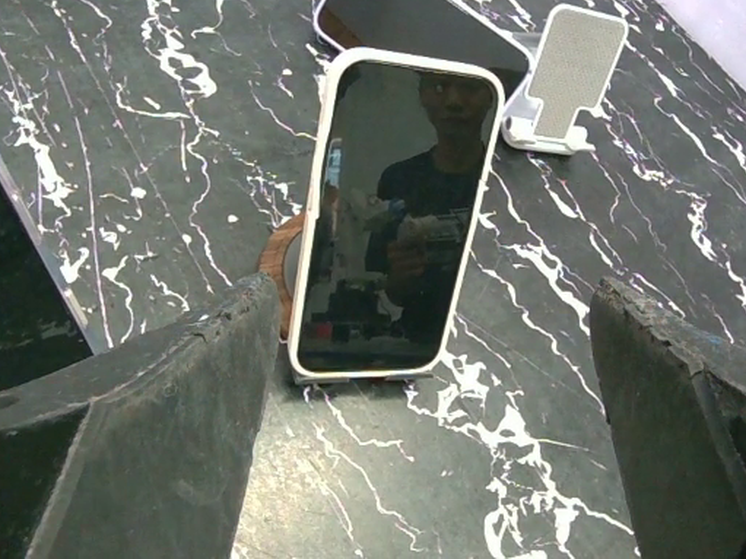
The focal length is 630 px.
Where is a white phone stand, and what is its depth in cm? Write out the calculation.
Pixel: (575, 48)
Endpoints: (538, 152), (577, 7)
Size in the image = sqrt((577 - 538)^2 + (152 - 7)^2) = 150 px
Actual size ≈ 10.4 cm
Depth = focal length * actual size / size in the image = 630 * 10.4 / 150 = 43.7 cm
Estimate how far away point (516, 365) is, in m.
0.357
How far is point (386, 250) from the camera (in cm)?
27.8
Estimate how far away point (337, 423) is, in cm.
29.9
